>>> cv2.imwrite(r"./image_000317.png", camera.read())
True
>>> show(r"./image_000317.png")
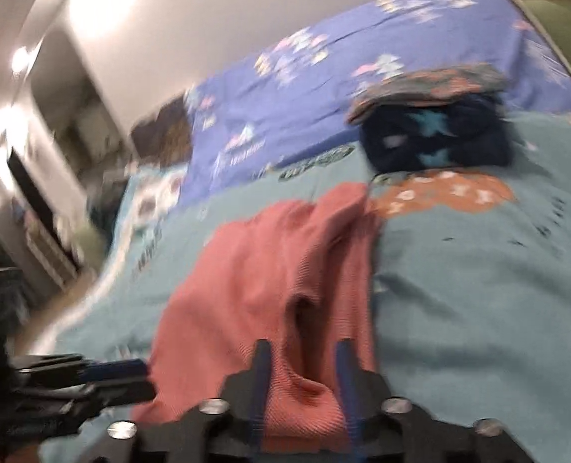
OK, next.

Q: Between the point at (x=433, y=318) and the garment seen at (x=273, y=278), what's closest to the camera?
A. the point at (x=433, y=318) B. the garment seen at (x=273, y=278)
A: A.
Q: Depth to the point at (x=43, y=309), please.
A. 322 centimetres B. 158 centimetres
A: A.
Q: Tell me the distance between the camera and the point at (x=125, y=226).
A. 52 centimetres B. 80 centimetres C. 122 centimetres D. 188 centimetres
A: C.
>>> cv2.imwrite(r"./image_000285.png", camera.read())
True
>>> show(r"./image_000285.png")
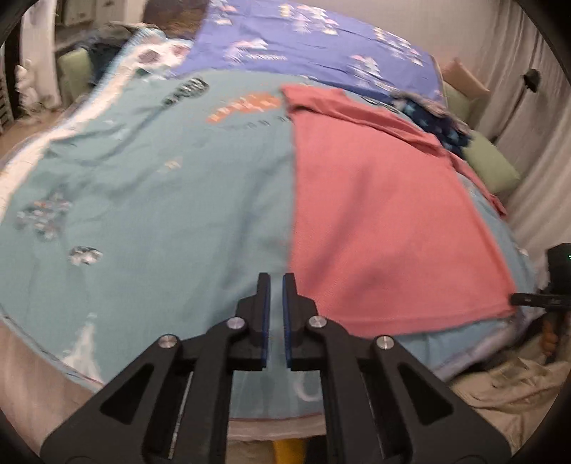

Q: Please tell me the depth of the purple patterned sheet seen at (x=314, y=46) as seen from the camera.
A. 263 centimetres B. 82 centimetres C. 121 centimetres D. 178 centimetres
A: B.
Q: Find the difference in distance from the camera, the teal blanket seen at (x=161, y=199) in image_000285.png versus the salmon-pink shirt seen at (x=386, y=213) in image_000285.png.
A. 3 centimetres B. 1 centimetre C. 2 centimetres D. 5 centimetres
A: A.
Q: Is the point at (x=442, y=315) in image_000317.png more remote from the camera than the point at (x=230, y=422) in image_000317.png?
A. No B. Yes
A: B.
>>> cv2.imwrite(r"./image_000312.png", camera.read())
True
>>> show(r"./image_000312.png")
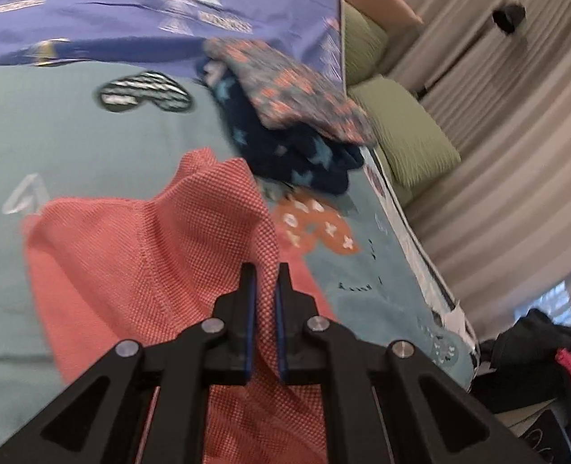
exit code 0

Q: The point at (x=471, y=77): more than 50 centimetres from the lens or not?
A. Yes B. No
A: A.
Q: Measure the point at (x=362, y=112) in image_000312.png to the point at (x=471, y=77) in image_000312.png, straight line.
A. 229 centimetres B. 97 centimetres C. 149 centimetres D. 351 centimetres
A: B.
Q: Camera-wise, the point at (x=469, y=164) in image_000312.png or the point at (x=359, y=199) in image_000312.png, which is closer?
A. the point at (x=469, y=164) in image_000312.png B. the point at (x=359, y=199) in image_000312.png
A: B.
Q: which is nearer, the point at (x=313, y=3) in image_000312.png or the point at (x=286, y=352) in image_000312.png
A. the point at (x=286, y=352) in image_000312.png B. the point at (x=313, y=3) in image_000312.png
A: A.
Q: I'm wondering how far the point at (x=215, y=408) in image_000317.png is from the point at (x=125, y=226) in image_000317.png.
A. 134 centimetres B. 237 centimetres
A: A.
